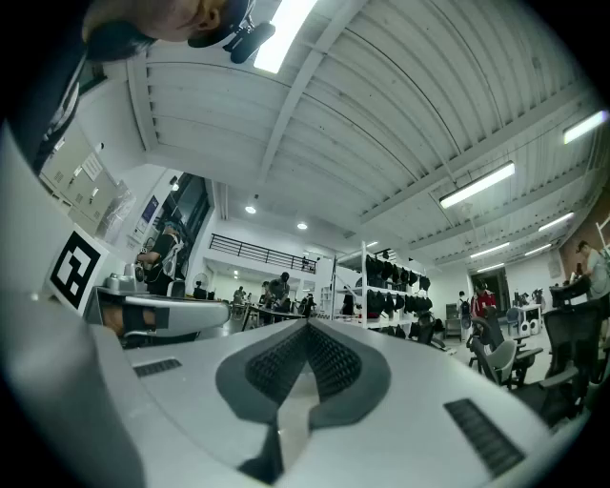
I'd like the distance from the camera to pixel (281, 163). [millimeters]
1894 mm
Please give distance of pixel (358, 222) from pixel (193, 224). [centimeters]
610.8 cm
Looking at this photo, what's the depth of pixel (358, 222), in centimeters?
281.7 cm
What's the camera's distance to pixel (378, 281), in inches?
77.1 in
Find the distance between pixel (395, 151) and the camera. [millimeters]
1462 mm
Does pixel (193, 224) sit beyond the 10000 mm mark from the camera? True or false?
false
